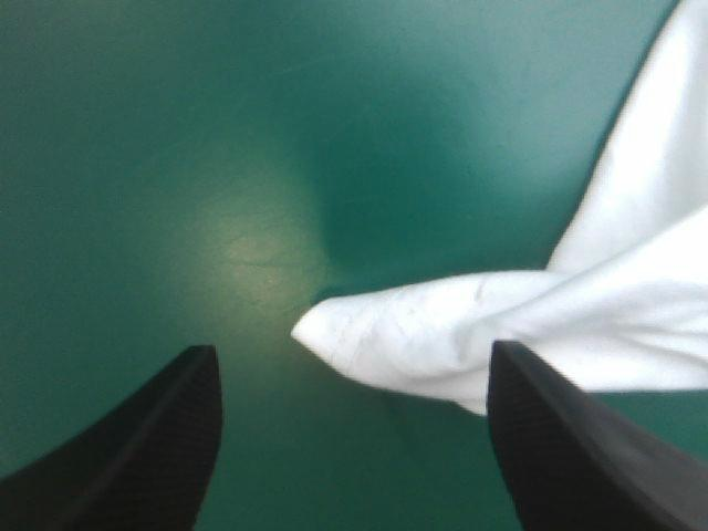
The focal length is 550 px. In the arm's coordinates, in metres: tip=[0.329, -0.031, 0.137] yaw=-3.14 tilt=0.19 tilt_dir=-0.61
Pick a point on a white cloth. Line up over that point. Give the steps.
White cloth: at (615, 312)
Going straight down, the gripper lands at: (378, 302)
Offset right in the image ≈ 0.065 m
Offset up in the image ≈ 0.001 m
Image right, in the arm's axes = (cos(yaw), sin(yaw)) = (cos(-3.14), sin(-3.14)) = (-1.000, -0.002)
Image up, in the arm's axes = (-sin(yaw), cos(yaw)) = (0.002, -1.000)
Move = offset right × image right + offset up × image up = 0.065 × (-1.000, -0.002) + 0.001 × (0.002, -1.000) = (-0.065, -0.001) m
Target = tip + move = (0.329, -0.031) + (-0.065, -0.001) = (0.264, -0.032) m
Distance to move = √((-0.065)² + (-0.001)²) = 0.065 m
Already lined up (within 0.02 m)? 0.065 ≥ 0.02, so no
